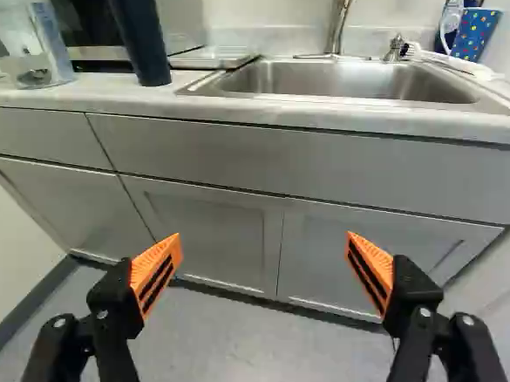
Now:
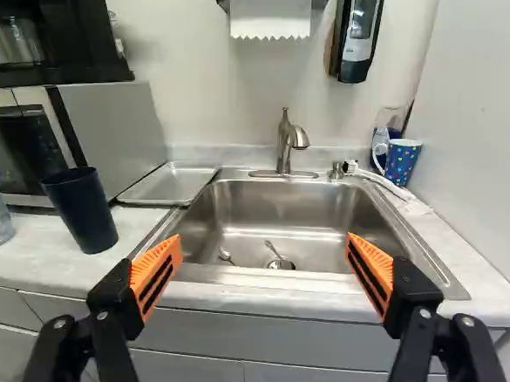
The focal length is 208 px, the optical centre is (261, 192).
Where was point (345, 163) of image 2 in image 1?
[405, 45]
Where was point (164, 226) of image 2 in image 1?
[213, 77]
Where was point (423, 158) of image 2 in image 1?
[501, 27]
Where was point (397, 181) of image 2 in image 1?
[465, 57]
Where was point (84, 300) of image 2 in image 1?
[147, 118]
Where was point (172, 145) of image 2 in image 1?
[213, 27]
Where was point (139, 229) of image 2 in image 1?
[189, 78]
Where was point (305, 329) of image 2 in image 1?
[356, 146]
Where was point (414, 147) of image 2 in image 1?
[493, 12]
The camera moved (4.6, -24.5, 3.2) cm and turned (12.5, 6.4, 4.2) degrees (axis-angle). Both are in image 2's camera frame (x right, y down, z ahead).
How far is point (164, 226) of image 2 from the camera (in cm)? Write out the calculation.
In image 1: (213, 77)
Lens distortion: small
With the camera's turn undone = (213, 77) rotated by (-12.5, -6.4, -4.2) degrees = (187, 132)
Disparity in y = 132 - 226 = -94 px
Pixels from centre = 132 - 192 = -60 px
Depth = (focal length × move down - pixels from centre × move ahead) / disparity = (208 × (-24.5) - (-60) × 3.2) / (-94) = (-5096 - (-192)) / (-94) = -4904 / (-94) = 52.2 cm
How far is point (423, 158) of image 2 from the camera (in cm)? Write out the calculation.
In image 1: (501, 27)
Lens distortion: too large to triangulate
Depth ≈ 61.9 cm
